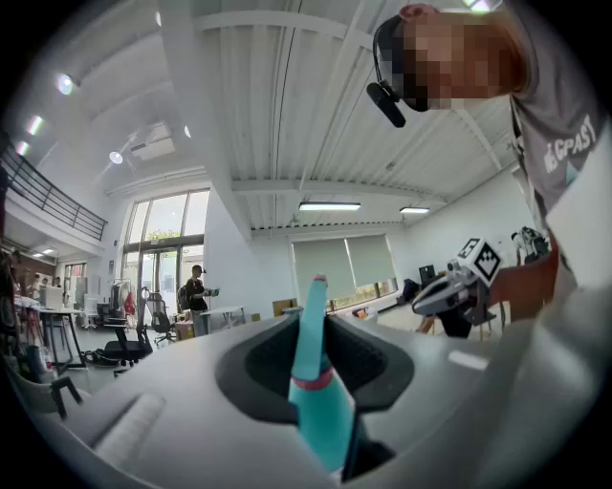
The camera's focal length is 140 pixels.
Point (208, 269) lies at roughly 323 centimeters from the camera.
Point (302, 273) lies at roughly 387 centimeters from the camera.
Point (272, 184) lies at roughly 203 centimeters from the camera.
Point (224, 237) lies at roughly 357 centimeters from the camera.
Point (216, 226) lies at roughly 359 centimeters from the camera.
